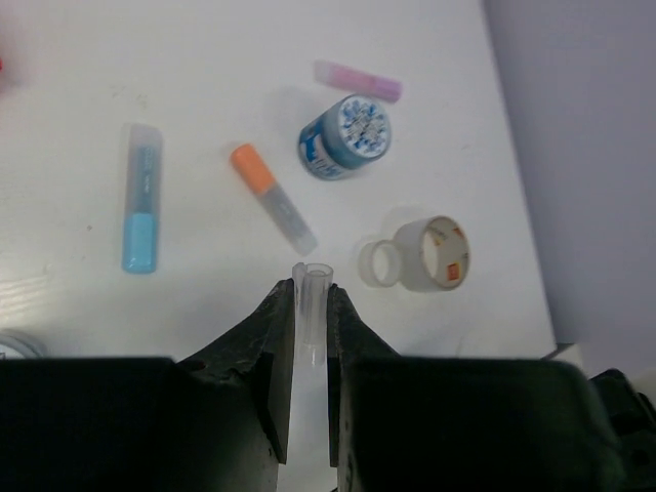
Question: The light-blue stick at pixel (138, 210) length, in cm? Round it. Use a full sentence.
Answer: The maximum extent of the light-blue stick at pixel (138, 210) is roughly 12 centimeters.

Question: What is the real-world size of the orange-tipped stick at pixel (272, 195) at its longest, in cm? Round it. Use a full sentence.
Answer: From one end to the other, the orange-tipped stick at pixel (272, 195) is roughly 12 centimeters.

Question: farther from camera: the light-blue stick at pixel (138, 210) or the pink stick at pixel (357, 80)? Use a full sentence.
Answer: Between the light-blue stick at pixel (138, 210) and the pink stick at pixel (357, 80), the more distant from the lens is the pink stick.

Question: Please give distance of the pink stick at pixel (357, 80) from the light-blue stick at pixel (138, 210). I need it in cm. Round it. Use a full sentence.
Answer: The Euclidean distance from the pink stick at pixel (357, 80) to the light-blue stick at pixel (138, 210) measures 28 centimeters.

Question: narrower than 1.2 centimeters, the light-blue stick at pixel (138, 210)?
Answer: No.

Question: From the camera, how far is the orange-tipped stick at pixel (272, 195), in cm? Round it. Use a full sentence.
Answer: In this image, the depth of the orange-tipped stick at pixel (272, 195) is roughly 37 centimeters.

